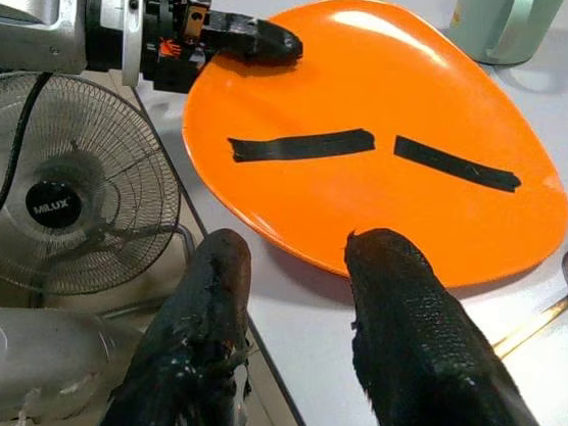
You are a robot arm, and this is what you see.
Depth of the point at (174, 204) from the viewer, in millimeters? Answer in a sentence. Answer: In this image, the depth of the point at (174, 204) is roughly 856 mm.
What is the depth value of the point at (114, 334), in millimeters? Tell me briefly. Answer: The depth of the point at (114, 334) is 444 mm.
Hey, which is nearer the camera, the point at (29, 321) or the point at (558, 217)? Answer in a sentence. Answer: Out of the point at (29, 321) and the point at (558, 217), closest to the camera is the point at (558, 217).
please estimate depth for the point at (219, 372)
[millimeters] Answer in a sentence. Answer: The distance from the camera to the point at (219, 372) is 65 mm.
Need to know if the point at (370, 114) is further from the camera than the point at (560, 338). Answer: Yes.
